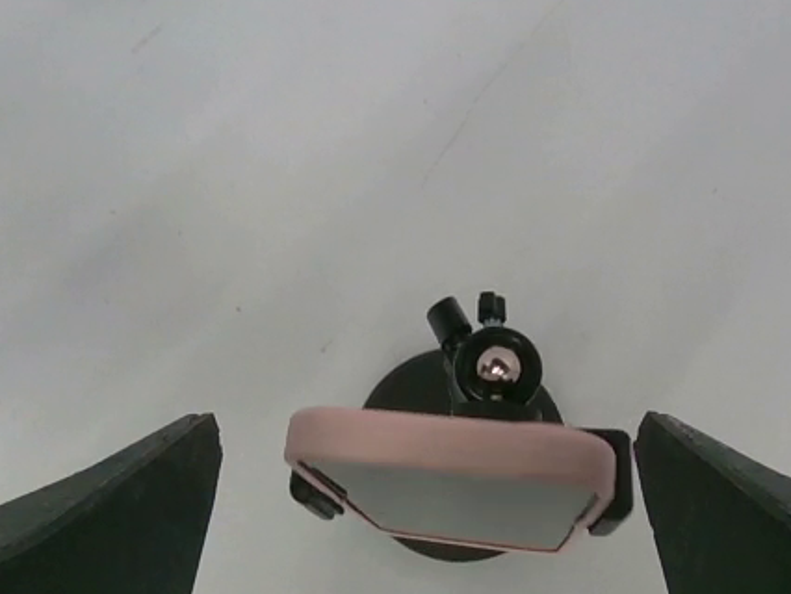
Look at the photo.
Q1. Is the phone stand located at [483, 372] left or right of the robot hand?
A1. Right.

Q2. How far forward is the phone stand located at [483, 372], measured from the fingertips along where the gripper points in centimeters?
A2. 5.3 cm.

